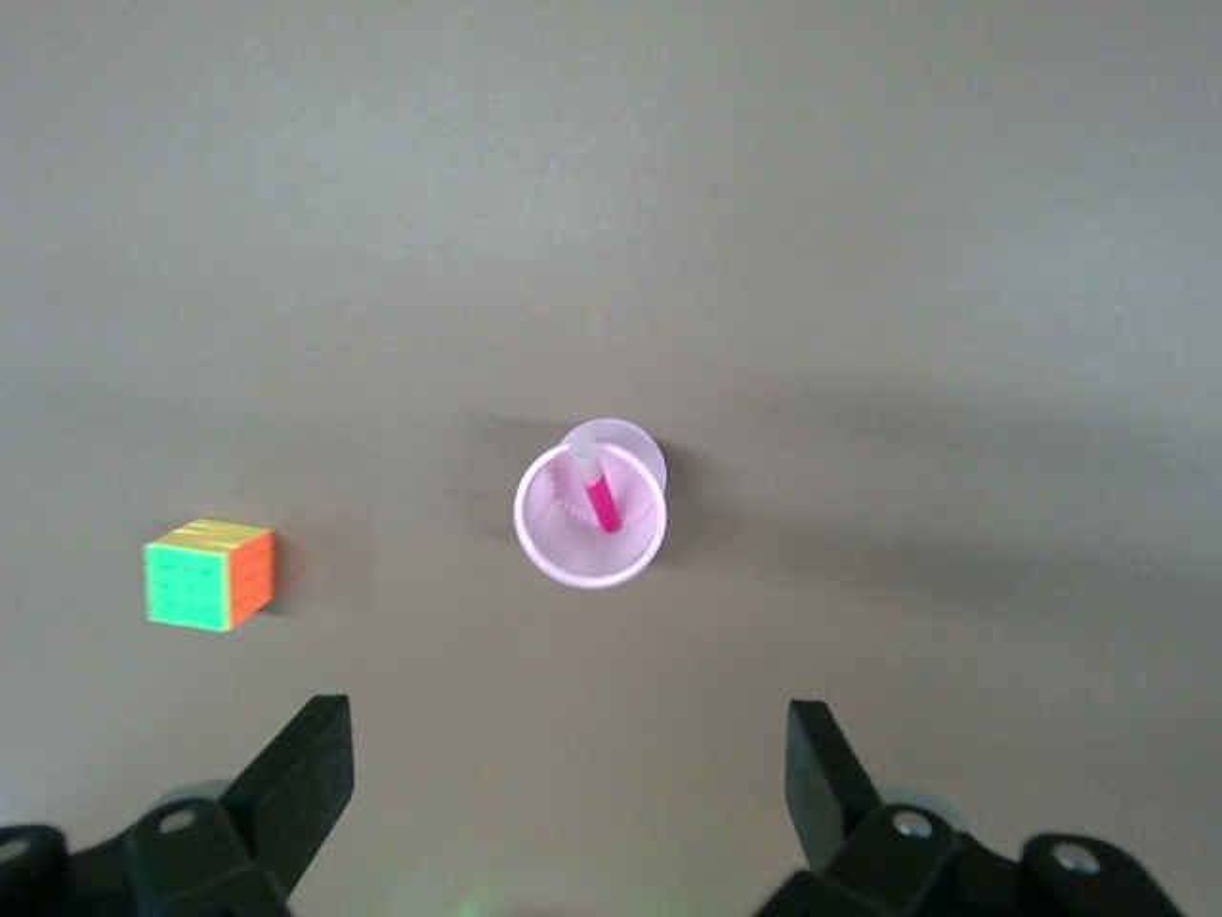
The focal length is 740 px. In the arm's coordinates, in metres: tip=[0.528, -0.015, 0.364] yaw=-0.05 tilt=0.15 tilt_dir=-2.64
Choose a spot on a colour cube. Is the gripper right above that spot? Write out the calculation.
Colour cube: pixel (210, 572)
Spot straight below the gripper: (656, 498)
Error right in the picture ≈ -0.316 m
Error up in the picture ≈ -0.064 m
Picture right, in the arm's axes = (cos(yaw), sin(yaw)) = (cos(-0.05), sin(-0.05)) = (0.999, -0.050)
Picture up, in the arm's axes = (-sin(yaw), cos(yaw)) = (0.050, 0.999)
Move = error right × picture right + error up × picture up = -0.316 × (0.999, -0.050) + (-0.064) × (0.050, 0.999) = (-0.319, -0.048) m
New position = tip + move = (0.528, -0.015) + (-0.319, -0.048) = (0.209, -0.063) m
Distance to move = √((-0.319)² + (-0.048)²) = 0.323 m
Lined up (within 0.02 m)? 0.323 ≥ 0.02, so no
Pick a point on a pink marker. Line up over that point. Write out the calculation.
Pink marker: pixel (587, 453)
Spot straight below the gripper: (656, 498)
Error right in the picture ≈ -0.038 m
Error up in the picture ≈ 0.027 m
Picture right, in the arm's axes = (cos(yaw), sin(yaw)) = (cos(-0.05), sin(-0.05)) = (0.999, -0.050)
Picture up, in the arm's axes = (-sin(yaw), cos(yaw)) = (0.050, 0.999)
Move = error right × picture right + error up × picture up = -0.038 × (0.999, -0.050) + 0.027 × (0.050, 0.999) = (-0.037, 0.029) m
New position = tip + move = (0.528, -0.015) + (-0.037, 0.029) = (0.491, 0.014) m
Distance to move = √((-0.037)² + 0.029²) = 0.047 m
Lined up before moving (within 0.02 m)? 0.047 ≥ 0.02, so no
